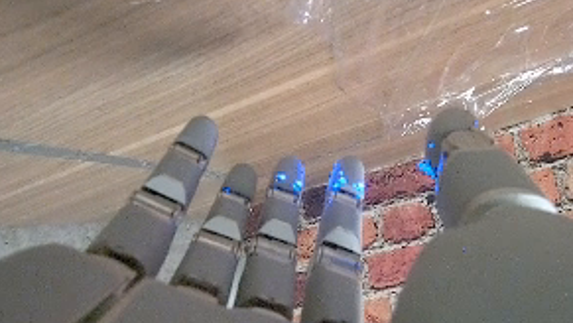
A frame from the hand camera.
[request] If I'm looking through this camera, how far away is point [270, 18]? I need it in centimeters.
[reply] 21.9 cm
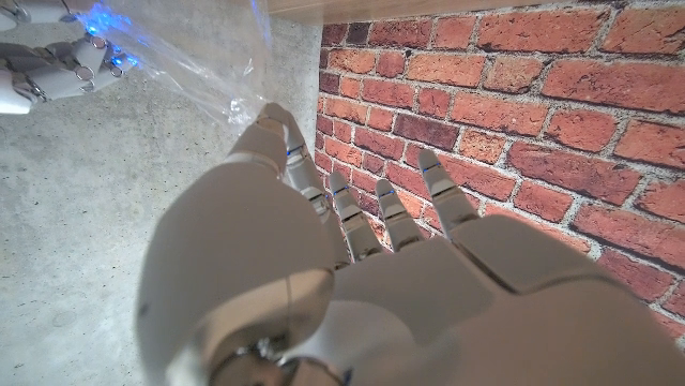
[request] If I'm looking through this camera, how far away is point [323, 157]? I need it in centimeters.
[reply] 95.9 cm
